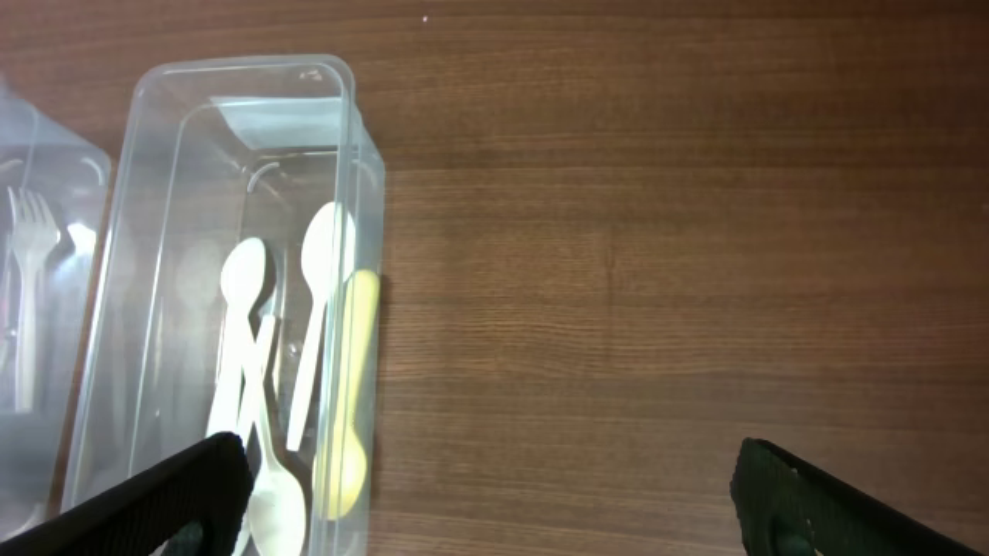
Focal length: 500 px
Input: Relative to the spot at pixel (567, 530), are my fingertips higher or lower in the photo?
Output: higher
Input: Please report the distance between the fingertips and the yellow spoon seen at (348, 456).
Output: approx. 9.9 inches
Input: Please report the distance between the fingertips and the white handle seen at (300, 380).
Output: approx. 11.0 inches
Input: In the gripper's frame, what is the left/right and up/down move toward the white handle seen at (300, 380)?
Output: 5.1 inches left / 5.3 inches down
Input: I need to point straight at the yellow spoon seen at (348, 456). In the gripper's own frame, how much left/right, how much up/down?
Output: 3.6 inches left / 6.4 inches down
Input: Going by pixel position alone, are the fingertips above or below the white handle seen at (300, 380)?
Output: below
